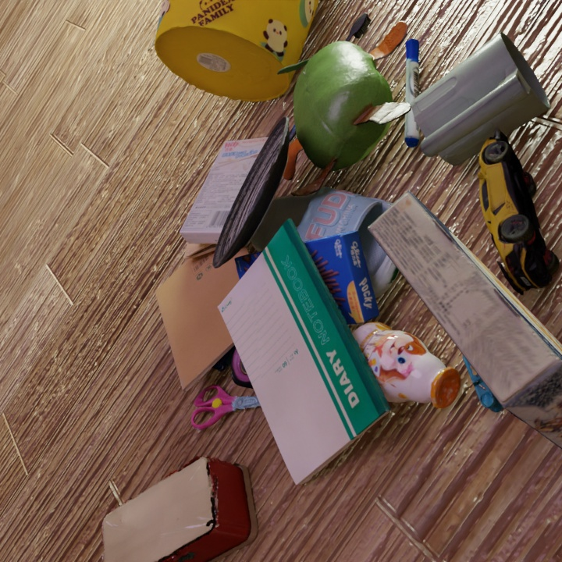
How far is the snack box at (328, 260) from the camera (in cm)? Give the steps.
Endpoints: (238, 275), (370, 275)
Real size ≈ 13.1 cm
Apparent size = 370 − 238 = 132 px
Focal length ≈ 720 px
Distance from the camera = focal length × real size ÷ apparent size = 720 × 13.1 ÷ 132 = 71.5 cm
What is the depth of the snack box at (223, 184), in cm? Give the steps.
Endpoints: (245, 139), (194, 244)
Real size ≈ 14.7 cm
Apparent size = √((245 − 194)² + (244 − 139)²) = 117 px
Distance from the camera = focal length × real size ÷ apparent size = 720 × 14.7 ÷ 117 = 90.5 cm
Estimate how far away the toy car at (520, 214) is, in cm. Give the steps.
Endpoints: (490, 137), (538, 288)
Real size ≈ 13.5 cm
Apparent size = √((538 − 490)² + (288 − 137)²) = 158 px
Distance from the camera = focal length × real size ÷ apparent size = 720 × 13.5 ÷ 158 = 61.5 cm
